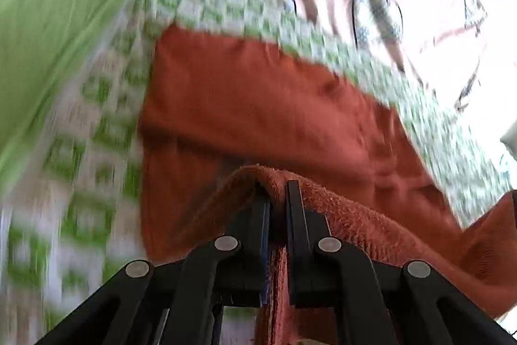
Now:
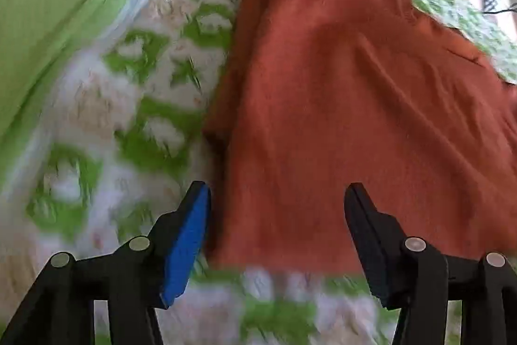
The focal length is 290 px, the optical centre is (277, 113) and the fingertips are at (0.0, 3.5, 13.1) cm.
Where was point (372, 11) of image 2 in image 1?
[243, 58]
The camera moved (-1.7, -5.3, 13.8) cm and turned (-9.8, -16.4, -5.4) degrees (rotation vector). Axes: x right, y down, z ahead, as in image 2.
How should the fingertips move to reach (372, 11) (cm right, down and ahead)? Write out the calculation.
Same point in image 1: (243, 58)
Lens distortion: too large to triangulate
Depth by eye ≈ 27.7 cm
Right of the camera ≈ 9.9 cm
Down from the camera ≈ -10.7 cm
From the fingertips = (right, down, depth) - fingertips = (9.9, -10.7, 27.7) - (0.0, 3.5, 13.1) = (9.9, -14.2, 14.6) cm
Between the fingers? no
